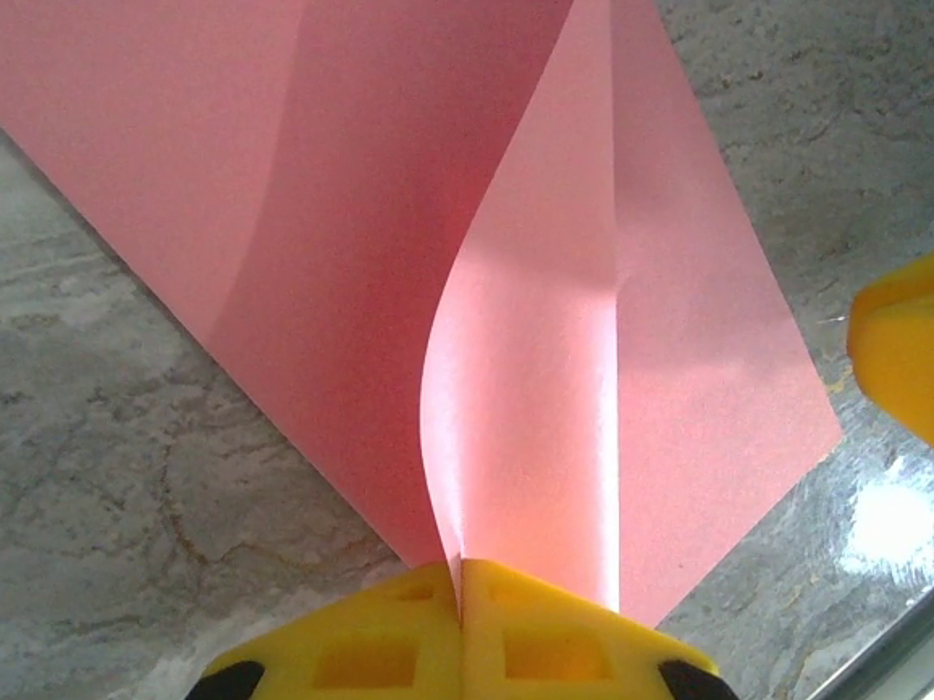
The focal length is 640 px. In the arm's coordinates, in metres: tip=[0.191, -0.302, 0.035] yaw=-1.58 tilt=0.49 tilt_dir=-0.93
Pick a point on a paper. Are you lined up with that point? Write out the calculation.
Paper: at (435, 206)
Going straight down, the gripper lands at: (410, 538)
Offset right in the image ≈ 0.005 m
Offset up in the image ≈ 0.058 m
Image right, in the arm's axes = (cos(yaw), sin(yaw)) = (cos(-1.58), sin(-1.58)) = (-0.009, -1.000)
Image up, in the arm's axes = (-sin(yaw), cos(yaw)) = (1.000, -0.009)
Move = offset right · image right + offset up · image up = 0.005 · (-0.009, -1.000) + 0.058 · (1.000, -0.009) = (0.058, -0.006) m
Target = tip + move = (0.191, -0.302) + (0.058, -0.006) = (0.249, -0.308) m
Distance to move = √(0.058² + (-0.006)²) = 0.058 m
Lined up (within 0.02 m)? 0.058 ≥ 0.02, so no
